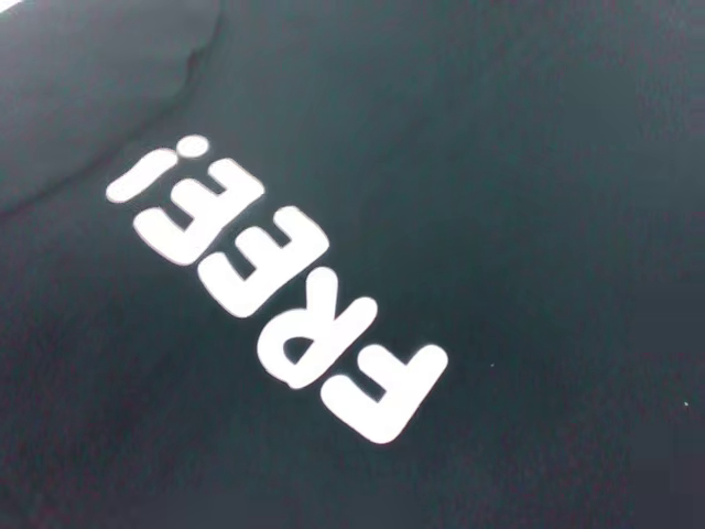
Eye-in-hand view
how far away is the point at (19, 190) from the point at (100, 422)
[a] 233mm
[b] 123mm
[c] 65mm
[b]
600mm — is the point at (123, 245) closer than that to the camera?
[a] No
[b] Yes
[b]
If I'm looking through this camera, how far away is the point at (85, 57)?
[a] 176mm
[b] 350mm
[c] 88mm
[b]
Give the depth of the point at (100, 422) relative to the camera.
[a] 2319mm
[b] 1117mm
[c] 538mm
[d] 259mm
[d]
Q: distance between the point at (133, 74) and the point at (152, 90)?
[a] 70mm
[b] 16mm
[c] 33mm
[b]
If you measured straight from the point at (85, 57) to the point at (247, 309) with a ruler, what would you get?
[a] 173mm
[b] 81mm
[a]
